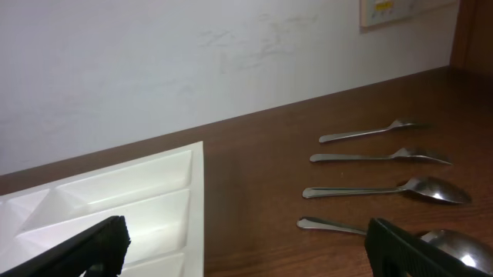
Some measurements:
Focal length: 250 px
1. Determine the left-right offset of the utensil handle at <309, 222> from the fingertips. Report lengths in metres. Return JSON. Count right as positive.
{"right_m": 0.076}
2. Determine the left-right offset of the thin metal utensil at <401, 123> from the fingertips. Report lengths in metres. Return JSON. Count right as positive.
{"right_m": 0.268}
3. Determine the left-right offset of the metal spoon at <430, 187> from the fingertips. Report lengths in metres. Return JSON. Positive means right.
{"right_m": 0.218}
